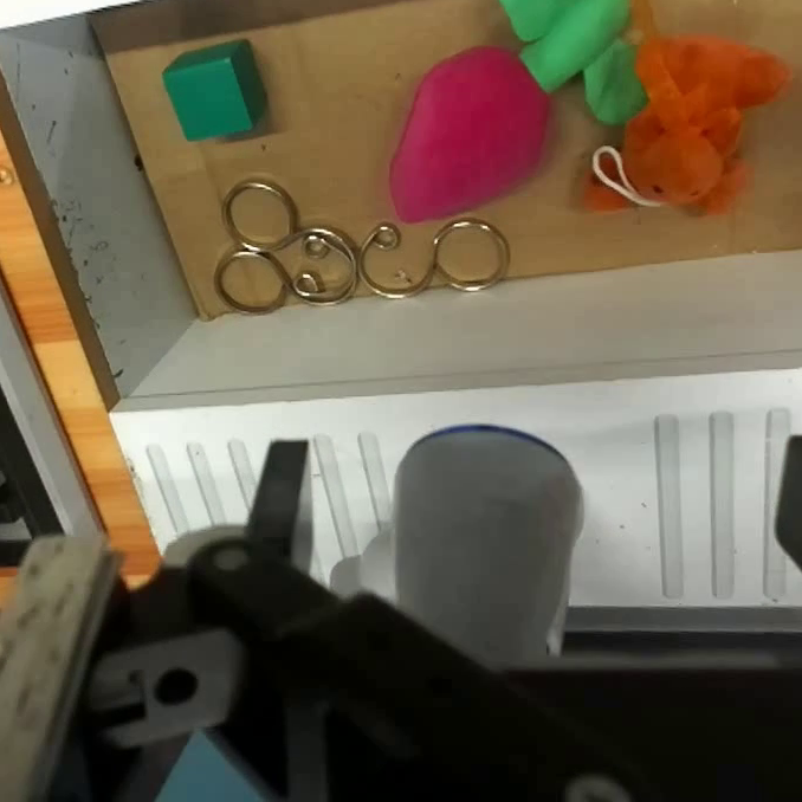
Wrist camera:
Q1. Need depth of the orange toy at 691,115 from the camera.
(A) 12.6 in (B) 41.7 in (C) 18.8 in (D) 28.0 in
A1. (A) 12.6 in

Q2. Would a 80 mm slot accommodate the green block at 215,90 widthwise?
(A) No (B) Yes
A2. (B) Yes

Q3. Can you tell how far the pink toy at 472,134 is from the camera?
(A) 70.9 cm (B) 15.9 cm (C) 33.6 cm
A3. (C) 33.6 cm

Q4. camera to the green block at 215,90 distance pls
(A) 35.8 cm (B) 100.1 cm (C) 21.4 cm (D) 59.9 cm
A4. (A) 35.8 cm

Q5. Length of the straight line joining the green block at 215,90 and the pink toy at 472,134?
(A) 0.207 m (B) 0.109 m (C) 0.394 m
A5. (B) 0.109 m

